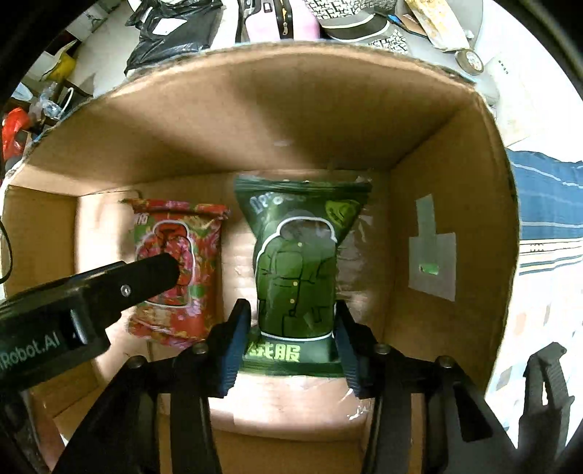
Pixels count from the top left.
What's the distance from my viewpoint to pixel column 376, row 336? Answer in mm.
148 millimeters
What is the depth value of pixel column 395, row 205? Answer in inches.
5.4 inches
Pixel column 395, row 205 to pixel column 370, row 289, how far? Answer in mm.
60 millimeters
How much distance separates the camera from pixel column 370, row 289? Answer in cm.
14.7 centimeters
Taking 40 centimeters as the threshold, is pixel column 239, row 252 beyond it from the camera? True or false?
false
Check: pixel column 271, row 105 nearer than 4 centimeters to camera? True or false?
false
